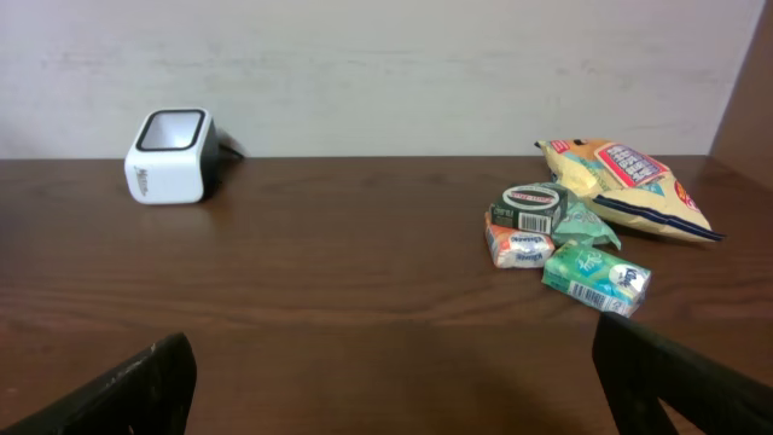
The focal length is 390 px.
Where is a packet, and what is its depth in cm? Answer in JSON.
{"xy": [605, 282], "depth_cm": 32.3}
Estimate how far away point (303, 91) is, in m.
0.569
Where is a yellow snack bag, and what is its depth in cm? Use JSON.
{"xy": [626, 169], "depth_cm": 45.3}
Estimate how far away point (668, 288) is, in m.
0.361
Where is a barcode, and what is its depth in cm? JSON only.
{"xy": [533, 222], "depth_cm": 38.4}
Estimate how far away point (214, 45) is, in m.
0.534
